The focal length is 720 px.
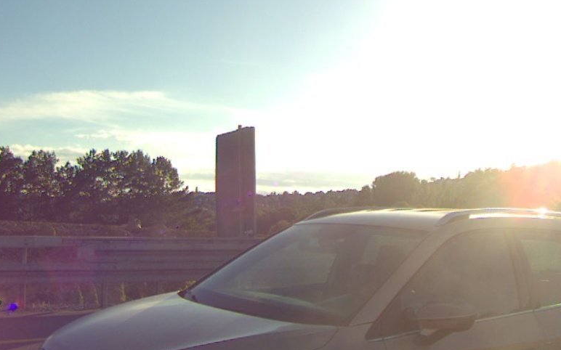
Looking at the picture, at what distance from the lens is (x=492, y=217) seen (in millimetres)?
4212

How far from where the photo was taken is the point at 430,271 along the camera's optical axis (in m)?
4.81

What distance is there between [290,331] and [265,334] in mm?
150

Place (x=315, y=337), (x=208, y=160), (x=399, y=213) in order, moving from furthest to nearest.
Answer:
1. (x=208, y=160)
2. (x=399, y=213)
3. (x=315, y=337)

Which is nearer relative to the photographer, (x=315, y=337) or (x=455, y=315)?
(x=315, y=337)

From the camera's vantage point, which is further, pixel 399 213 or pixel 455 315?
pixel 399 213

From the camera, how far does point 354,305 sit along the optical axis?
3691mm

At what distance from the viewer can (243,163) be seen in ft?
44.5

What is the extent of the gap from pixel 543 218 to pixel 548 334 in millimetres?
706

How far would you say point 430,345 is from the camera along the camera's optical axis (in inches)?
129

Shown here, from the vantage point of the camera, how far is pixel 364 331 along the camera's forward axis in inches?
130

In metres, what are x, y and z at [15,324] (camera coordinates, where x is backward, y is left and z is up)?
(-8.59, 3.32, -1.79)

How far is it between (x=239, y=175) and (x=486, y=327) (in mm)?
10263

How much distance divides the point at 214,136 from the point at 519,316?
11025 millimetres

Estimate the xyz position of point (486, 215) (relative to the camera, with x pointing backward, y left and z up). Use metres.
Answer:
(-4.30, -1.17, -0.23)

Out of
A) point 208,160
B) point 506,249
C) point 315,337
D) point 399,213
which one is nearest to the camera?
point 315,337

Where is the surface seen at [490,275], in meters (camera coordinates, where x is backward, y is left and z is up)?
(-3.65, -1.02, -0.48)

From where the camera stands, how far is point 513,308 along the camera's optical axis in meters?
3.54

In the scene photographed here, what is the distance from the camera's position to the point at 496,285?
367 centimetres

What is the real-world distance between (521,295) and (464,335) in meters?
0.40

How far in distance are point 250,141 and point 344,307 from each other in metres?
10.00

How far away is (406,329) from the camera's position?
131 inches

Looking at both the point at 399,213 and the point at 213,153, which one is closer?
the point at 399,213
